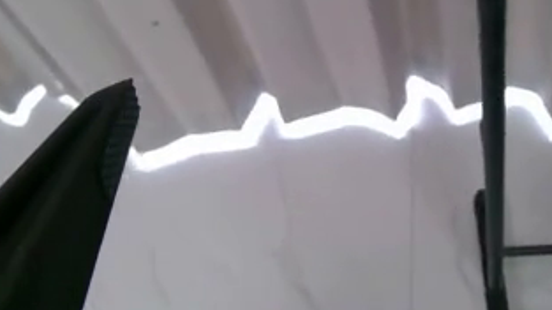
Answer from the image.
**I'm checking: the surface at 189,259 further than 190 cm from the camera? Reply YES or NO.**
NO

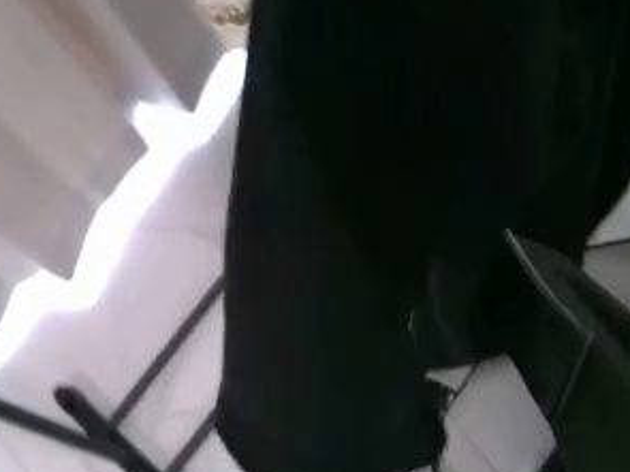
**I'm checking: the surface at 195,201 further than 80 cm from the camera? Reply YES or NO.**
YES

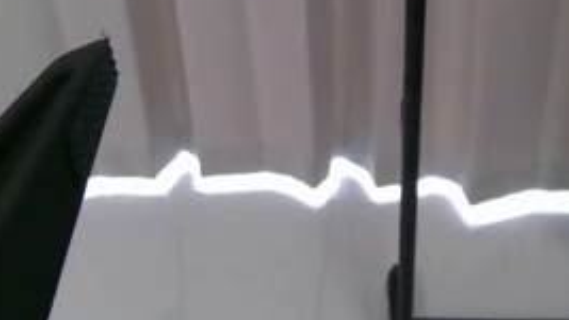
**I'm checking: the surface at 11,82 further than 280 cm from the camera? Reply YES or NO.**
NO

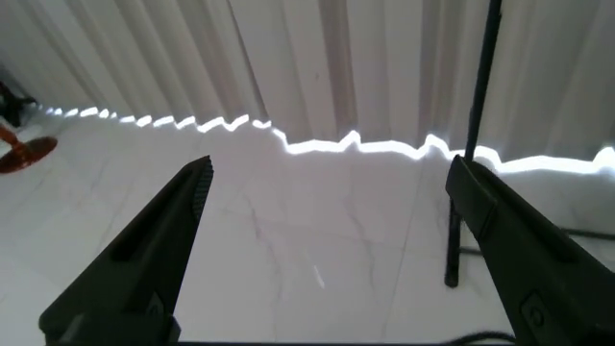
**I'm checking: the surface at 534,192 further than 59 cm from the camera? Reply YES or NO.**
YES

